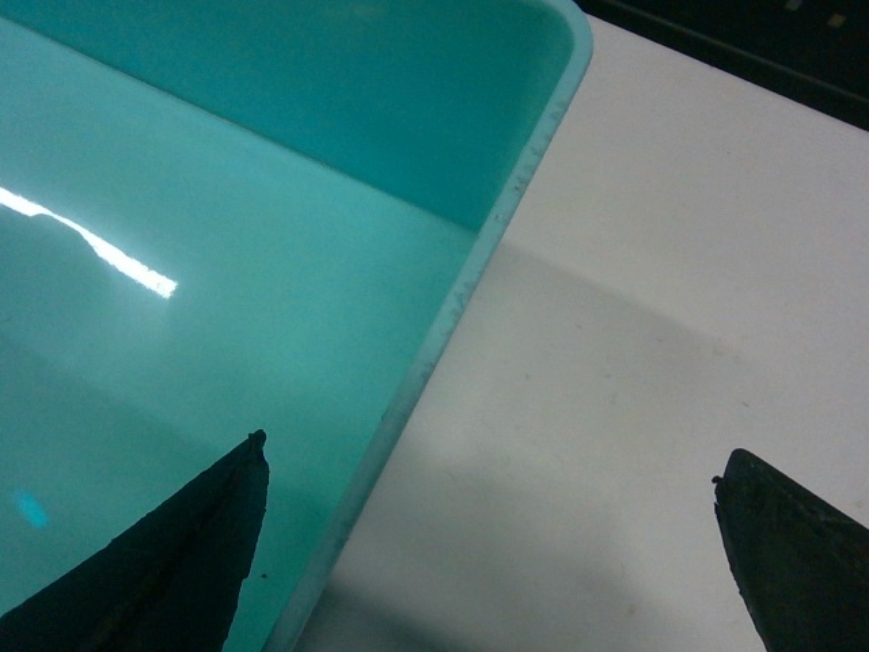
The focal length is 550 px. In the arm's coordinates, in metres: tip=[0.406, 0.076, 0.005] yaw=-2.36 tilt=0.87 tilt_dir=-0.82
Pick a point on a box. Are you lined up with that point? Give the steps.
Box: at (462, 300)
Going straight down, the gripper lands at: (464, 490)
Error right in the picture ≈ -0.007 m
Error up in the picture ≈ 0.024 m
Picture right, in the arm's axes = (cos(yaw), sin(yaw)) = (cos(-2.36), sin(-2.36)) = (-0.710, -0.704)
Picture up, in the arm's axes = (-sin(yaw), cos(yaw)) = (0.704, -0.710)
Move = error right × picture right + error up × picture up = -0.007 × (-0.710, -0.704) + 0.024 × (0.704, -0.710) = (0.022, -0.012) m
Goal = tip + move = (0.406, 0.076) + (0.022, -0.012) = (0.428, 0.064) m
Distance to move = √(0.022² + (-0.012)²) = 0.025 m
Lined up (within 0.02 m)? 0.025 ≥ 0.02, so no
